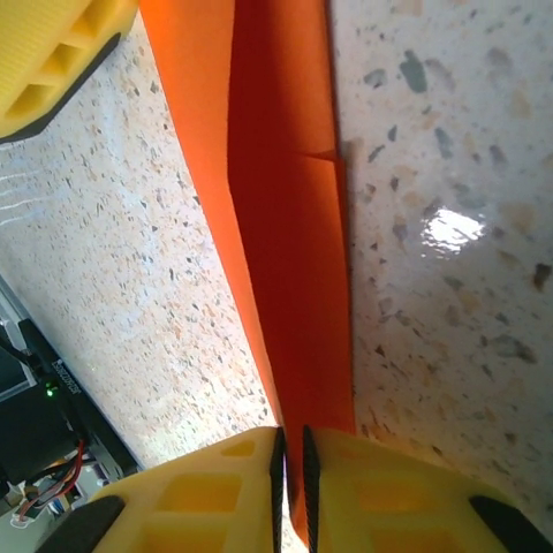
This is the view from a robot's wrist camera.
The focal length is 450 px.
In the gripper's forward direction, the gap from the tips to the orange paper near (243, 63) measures 0.9 centimeters.
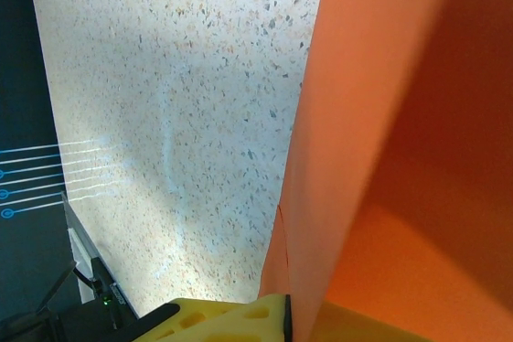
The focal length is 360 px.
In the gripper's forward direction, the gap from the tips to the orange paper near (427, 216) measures 0.8 centimeters.
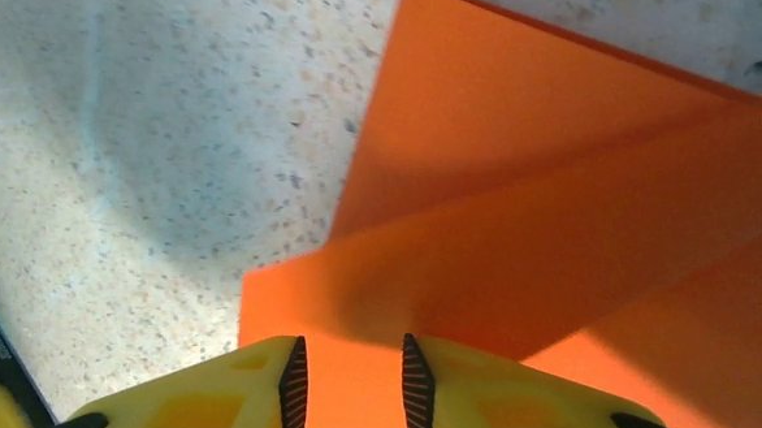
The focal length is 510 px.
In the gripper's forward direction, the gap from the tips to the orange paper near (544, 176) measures 1.7 centimeters.
